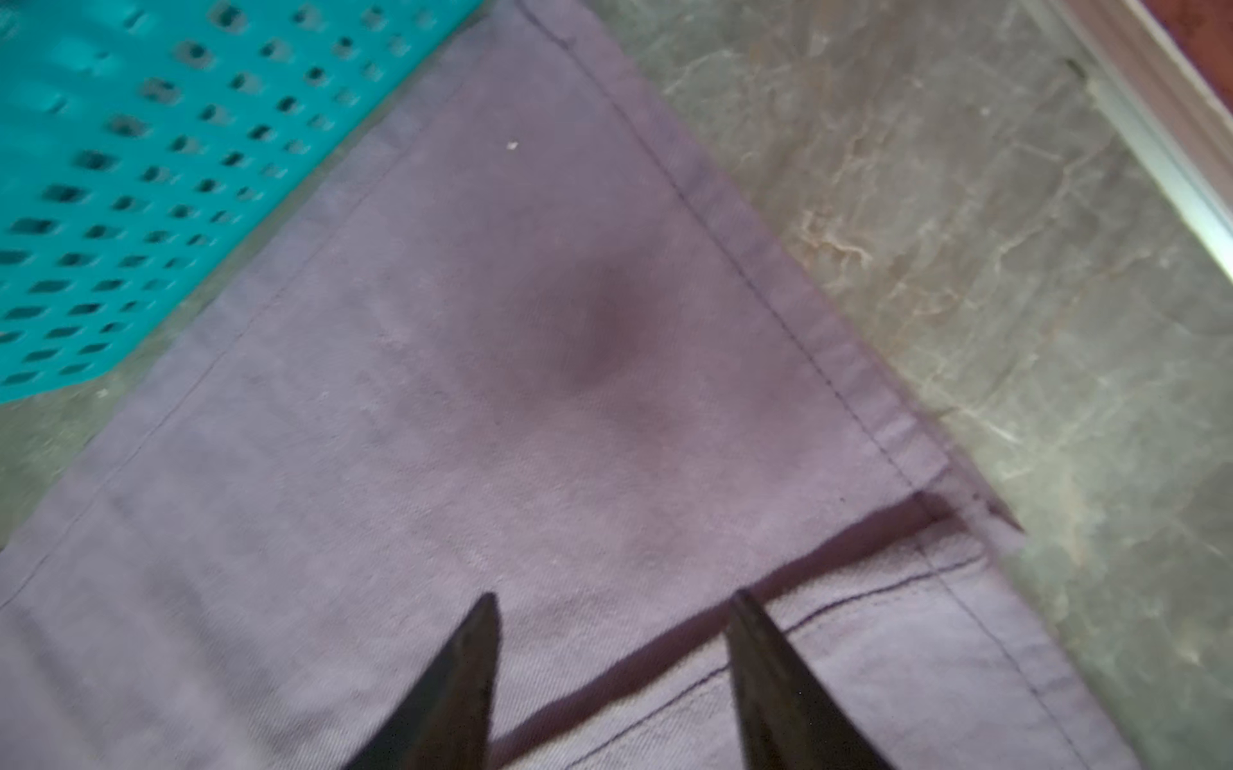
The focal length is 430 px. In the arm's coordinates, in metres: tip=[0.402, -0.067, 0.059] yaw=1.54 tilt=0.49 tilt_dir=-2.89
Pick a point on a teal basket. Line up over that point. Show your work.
Teal basket: at (133, 167)
Where the gripper would land: (632, 545)
Gap right in the image ≈ -0.112 m
Gap up in the image ≈ 0.096 m
Image right, in the arm's axes = (cos(yaw), sin(yaw)) = (cos(1.54), sin(1.54)) = (0.031, 1.000)
Image up, in the arm's axes = (-sin(yaw), cos(yaw)) = (-1.000, 0.031)
Move = gap right · image right + gap up · image up = -0.112 · (0.031, 1.000) + 0.096 · (-1.000, 0.031) = (-0.099, -0.109) m
Goal = tip + move = (0.402, -0.067) + (-0.099, -0.109) = (0.303, -0.176) m
Length of the move = √((-0.099)² + (-0.109)²) = 0.147 m
Lined up already (within 0.02 m)? 0.147 ≥ 0.02, so no
